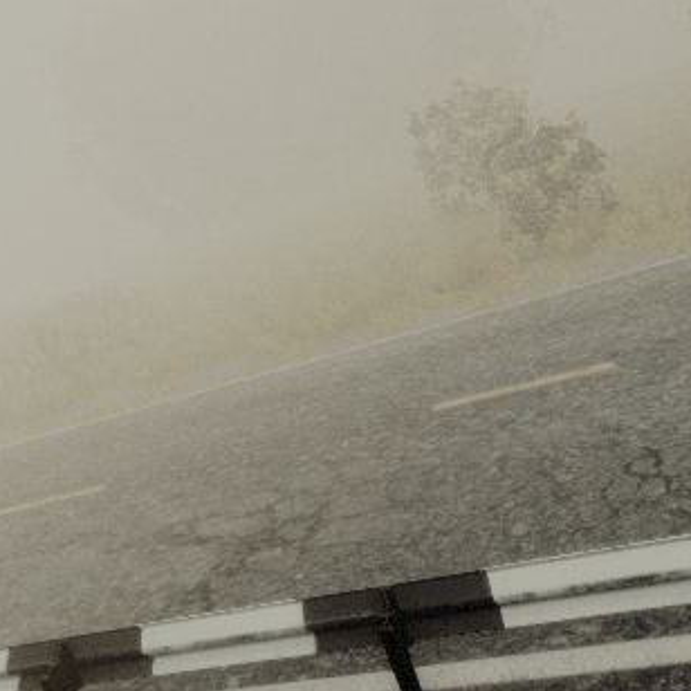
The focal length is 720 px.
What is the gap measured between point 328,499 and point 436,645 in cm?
214

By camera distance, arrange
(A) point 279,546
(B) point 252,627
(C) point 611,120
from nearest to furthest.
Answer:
1. (B) point 252,627
2. (A) point 279,546
3. (C) point 611,120

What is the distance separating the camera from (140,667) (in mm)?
4556

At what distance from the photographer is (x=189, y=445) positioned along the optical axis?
9.41m

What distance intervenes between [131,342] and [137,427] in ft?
27.3

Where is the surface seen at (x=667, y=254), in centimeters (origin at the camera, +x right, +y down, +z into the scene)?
(466, -148, 1175)

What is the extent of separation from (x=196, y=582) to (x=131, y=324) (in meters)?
13.9

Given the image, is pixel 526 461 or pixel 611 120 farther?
pixel 611 120

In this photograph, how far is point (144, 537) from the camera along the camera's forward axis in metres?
7.24

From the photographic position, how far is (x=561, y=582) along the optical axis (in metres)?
3.97

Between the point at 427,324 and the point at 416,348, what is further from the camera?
the point at 427,324

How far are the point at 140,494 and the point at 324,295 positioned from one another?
9.63 meters

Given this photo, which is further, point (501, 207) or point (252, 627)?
point (501, 207)

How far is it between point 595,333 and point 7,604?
6.69m

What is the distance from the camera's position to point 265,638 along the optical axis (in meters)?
4.39

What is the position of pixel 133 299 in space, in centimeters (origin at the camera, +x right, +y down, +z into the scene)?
(-665, -143, 2180)

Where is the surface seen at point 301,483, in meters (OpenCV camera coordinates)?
(-0.48, 1.27, 7.30)

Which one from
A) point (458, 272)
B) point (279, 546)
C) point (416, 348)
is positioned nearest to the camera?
point (279, 546)

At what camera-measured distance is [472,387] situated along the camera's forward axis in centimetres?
827

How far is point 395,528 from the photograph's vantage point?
240 inches
